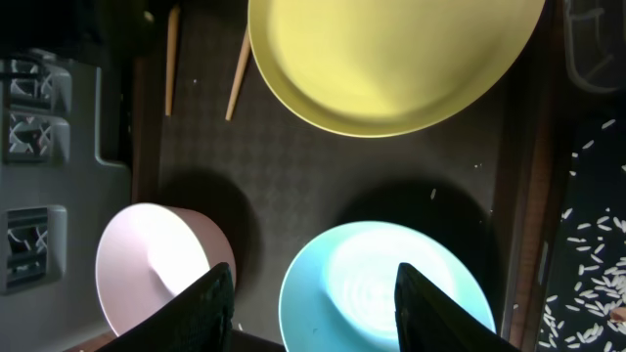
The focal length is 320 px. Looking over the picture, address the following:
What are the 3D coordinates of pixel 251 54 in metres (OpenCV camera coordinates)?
(-0.047, -0.097, 0.255)

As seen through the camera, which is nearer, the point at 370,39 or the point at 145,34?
the point at 145,34

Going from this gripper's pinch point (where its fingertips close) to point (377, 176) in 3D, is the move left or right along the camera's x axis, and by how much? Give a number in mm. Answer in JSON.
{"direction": "right", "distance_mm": 46}

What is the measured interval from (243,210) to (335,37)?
0.151 m

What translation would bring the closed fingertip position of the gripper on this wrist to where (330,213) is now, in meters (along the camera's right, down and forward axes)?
(0.015, -0.006, 0.138)

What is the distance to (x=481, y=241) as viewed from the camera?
0.198 meters

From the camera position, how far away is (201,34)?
10.67 inches

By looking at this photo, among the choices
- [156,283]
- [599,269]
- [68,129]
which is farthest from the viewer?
[156,283]

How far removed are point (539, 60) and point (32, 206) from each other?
1.183ft

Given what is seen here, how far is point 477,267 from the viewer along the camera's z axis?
19.9cm

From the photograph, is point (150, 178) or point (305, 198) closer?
point (305, 198)

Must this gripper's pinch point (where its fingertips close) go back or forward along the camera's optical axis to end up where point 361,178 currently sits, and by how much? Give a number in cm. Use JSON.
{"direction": "forward", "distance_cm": 12.9}

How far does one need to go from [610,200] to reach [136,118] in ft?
1.185

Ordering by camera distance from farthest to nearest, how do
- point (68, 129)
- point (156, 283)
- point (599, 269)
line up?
1. point (156, 283)
2. point (68, 129)
3. point (599, 269)

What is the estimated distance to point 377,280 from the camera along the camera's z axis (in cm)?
22.0

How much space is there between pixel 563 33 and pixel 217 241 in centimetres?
26.2

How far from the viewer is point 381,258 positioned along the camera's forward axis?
0.218 m

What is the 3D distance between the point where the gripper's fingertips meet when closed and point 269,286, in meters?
0.170

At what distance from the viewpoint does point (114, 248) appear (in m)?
0.263

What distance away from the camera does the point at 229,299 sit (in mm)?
92

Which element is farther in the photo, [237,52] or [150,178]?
[150,178]

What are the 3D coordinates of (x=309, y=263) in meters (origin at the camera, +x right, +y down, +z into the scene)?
(0.000, 0.058, 0.207)

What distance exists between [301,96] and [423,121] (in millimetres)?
87

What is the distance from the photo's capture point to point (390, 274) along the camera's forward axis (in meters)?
0.216

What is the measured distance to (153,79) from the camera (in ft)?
0.957

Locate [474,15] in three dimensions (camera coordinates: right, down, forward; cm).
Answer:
(9.9, -9.6, 19.0)

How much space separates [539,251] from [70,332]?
0.363m
